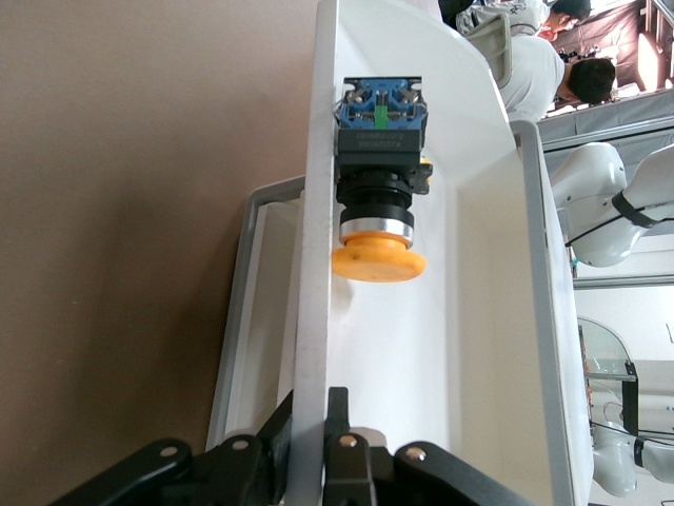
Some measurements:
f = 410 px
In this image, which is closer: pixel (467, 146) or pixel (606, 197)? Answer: pixel (467, 146)
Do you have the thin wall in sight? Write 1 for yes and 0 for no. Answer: 1
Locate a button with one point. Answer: (378, 179)
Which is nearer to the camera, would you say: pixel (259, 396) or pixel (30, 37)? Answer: pixel (30, 37)
